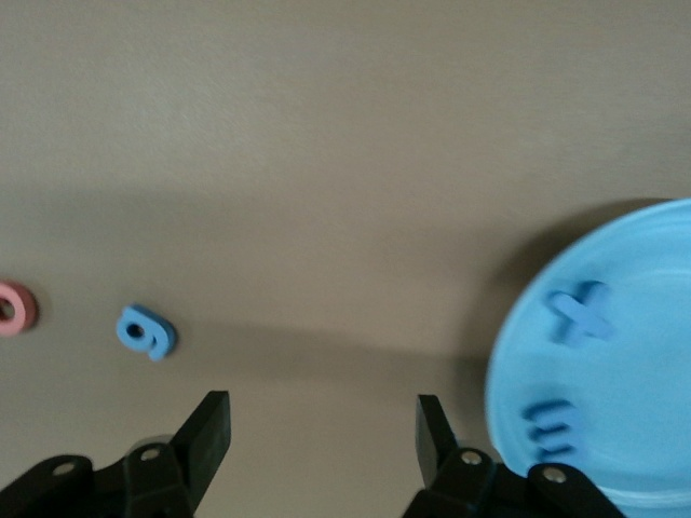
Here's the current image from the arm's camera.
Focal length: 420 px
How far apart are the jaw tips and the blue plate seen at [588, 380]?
16.0 cm

